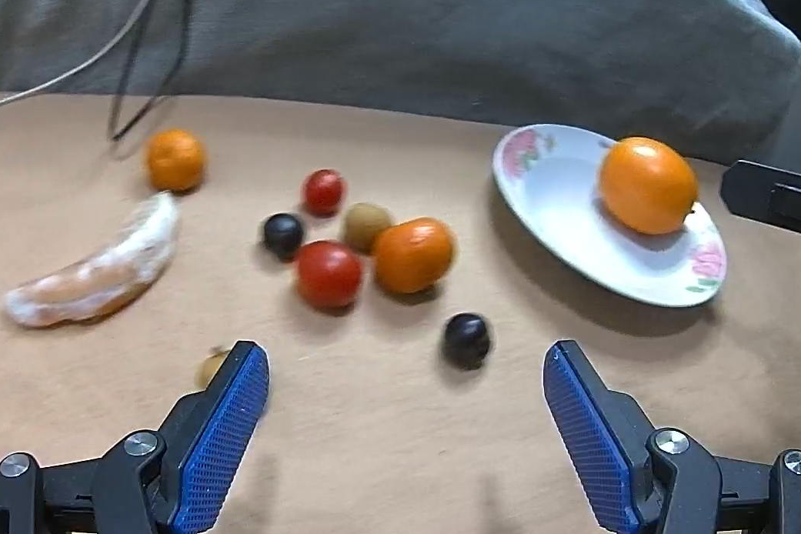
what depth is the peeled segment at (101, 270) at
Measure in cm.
Its depth is about 17.8 centimetres.
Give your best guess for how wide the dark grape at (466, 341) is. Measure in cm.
The dark grape at (466, 341): about 2.4 centimetres.
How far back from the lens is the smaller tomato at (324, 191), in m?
Its depth is about 0.257 metres.
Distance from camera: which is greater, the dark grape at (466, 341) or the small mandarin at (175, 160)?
Probably the small mandarin.
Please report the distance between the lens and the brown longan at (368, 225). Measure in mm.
It's about 244 millimetres away.
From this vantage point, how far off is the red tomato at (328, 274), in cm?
20.8 centimetres or so.
